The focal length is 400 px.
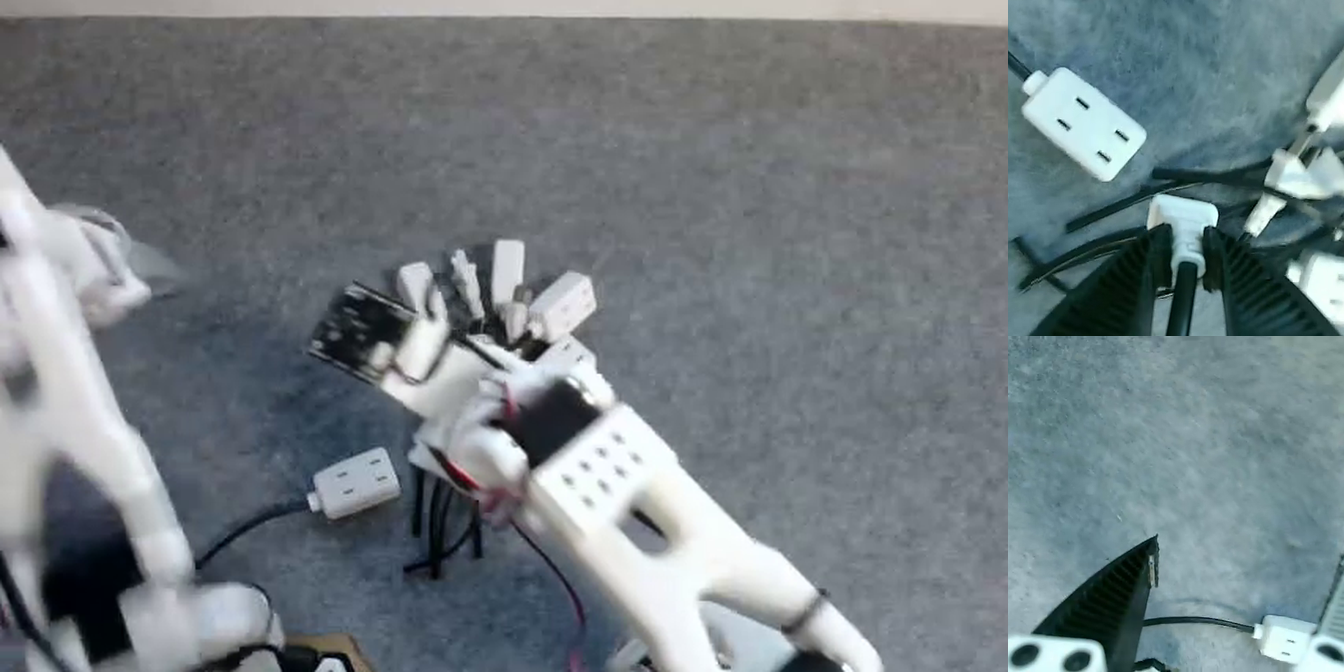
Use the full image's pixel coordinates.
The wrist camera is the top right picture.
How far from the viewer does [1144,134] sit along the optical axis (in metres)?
0.18

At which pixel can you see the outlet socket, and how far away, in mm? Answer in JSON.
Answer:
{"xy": [1085, 123], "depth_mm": 179}

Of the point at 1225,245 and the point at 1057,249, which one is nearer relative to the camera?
the point at 1225,245

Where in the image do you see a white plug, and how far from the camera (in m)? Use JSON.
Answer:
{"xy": [1182, 219], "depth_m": 0.138}

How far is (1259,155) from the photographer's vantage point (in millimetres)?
207

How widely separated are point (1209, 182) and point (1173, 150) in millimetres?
25

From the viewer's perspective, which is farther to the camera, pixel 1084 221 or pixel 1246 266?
pixel 1084 221

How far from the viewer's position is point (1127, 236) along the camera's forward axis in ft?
0.65

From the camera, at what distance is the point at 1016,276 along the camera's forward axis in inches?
7.78

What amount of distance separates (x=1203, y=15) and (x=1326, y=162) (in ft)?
0.32

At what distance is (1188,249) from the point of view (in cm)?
12.7

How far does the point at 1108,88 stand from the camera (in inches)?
7.87

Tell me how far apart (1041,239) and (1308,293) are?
5.15 inches

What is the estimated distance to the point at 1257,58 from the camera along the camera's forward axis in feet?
0.67

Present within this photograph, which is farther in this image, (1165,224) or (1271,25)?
(1271,25)

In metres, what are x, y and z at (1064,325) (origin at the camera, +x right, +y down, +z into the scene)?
(-0.023, 0.033, 0.088)

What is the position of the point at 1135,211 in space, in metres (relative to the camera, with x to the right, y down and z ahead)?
(-0.020, 0.022, 0.203)

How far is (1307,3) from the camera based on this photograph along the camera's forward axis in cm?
20.4

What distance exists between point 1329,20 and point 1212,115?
0.267ft
